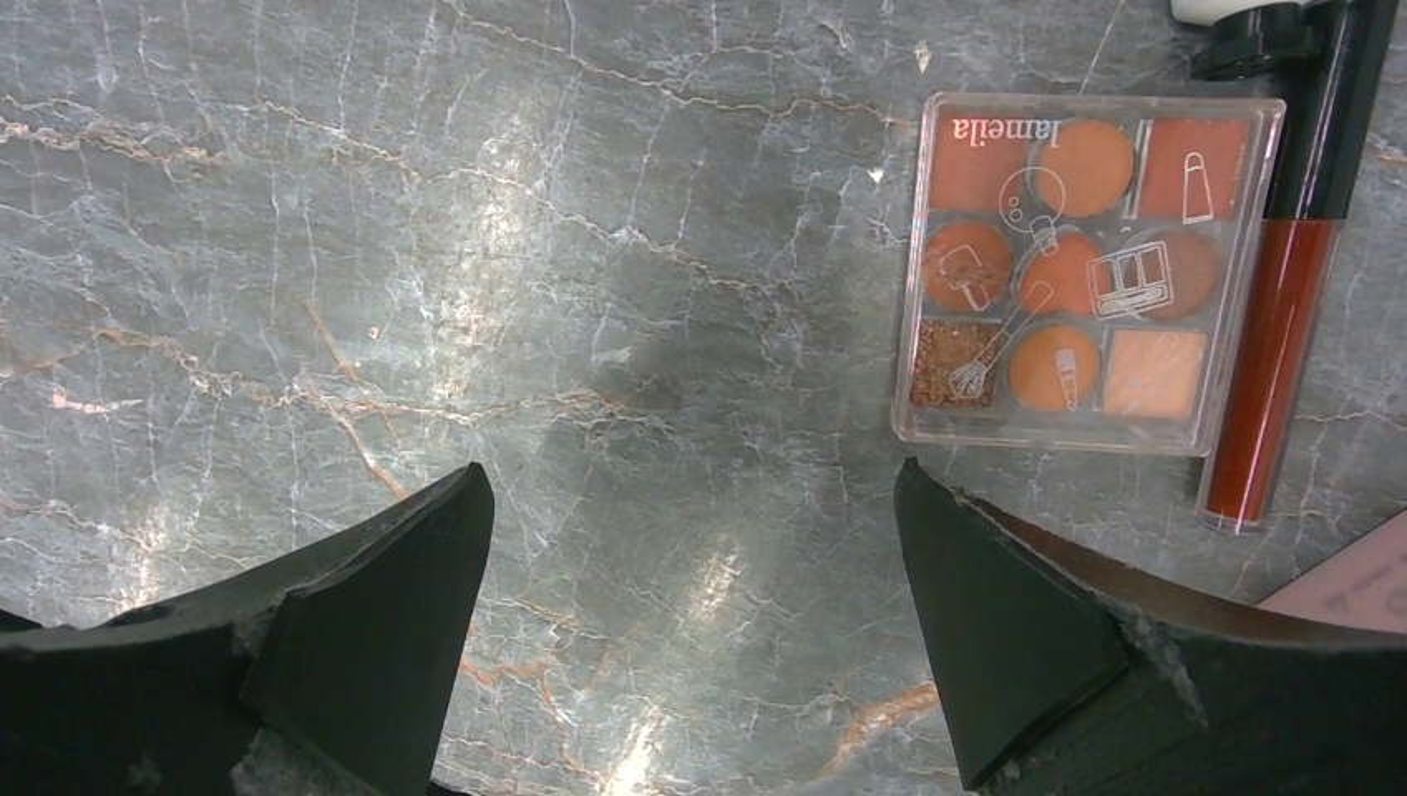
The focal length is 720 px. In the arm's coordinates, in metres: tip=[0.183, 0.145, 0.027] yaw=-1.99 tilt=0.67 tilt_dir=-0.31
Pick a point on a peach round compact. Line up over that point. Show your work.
Peach round compact: pixel (1092, 194)
Going straight down, the gripper lands at: (701, 452)
Error right in the picture ≈ 0.077 m
Error up in the picture ≈ 0.058 m
Picture right, in the arm's axes = (cos(yaw), sin(yaw)) = (cos(-1.99), sin(-1.99)) = (-0.407, -0.913)
Picture up, in the arm's axes = (-sin(yaw), cos(yaw)) = (0.913, -0.407)
Move = error right × picture right + error up × picture up = 0.077 × (-0.407, -0.913) + 0.058 × (0.913, -0.407) = (0.022, -0.094) m
Target = tip + move = (0.183, 0.145) + (0.022, -0.094) = (0.205, 0.051) m
Distance to move = √(0.022² + (-0.094)²) = 0.097 m
Lined up before moving (within 0.02 m)? 0.097 ≥ 0.02, so no
